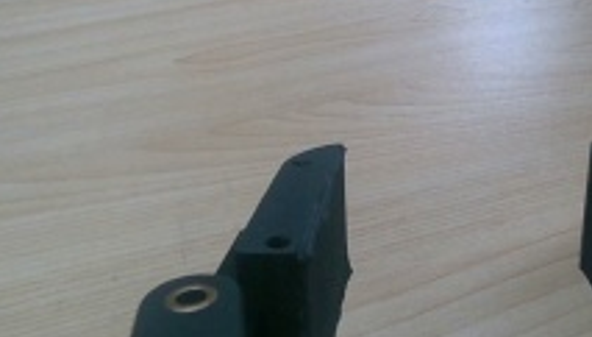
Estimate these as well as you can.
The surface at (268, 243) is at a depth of 77 mm.
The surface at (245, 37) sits 326 mm from the camera.
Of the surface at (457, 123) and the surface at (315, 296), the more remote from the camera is the surface at (457, 123).
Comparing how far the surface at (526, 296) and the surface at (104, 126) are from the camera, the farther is the surface at (104, 126).
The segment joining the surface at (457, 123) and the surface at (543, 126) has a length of 40 mm.
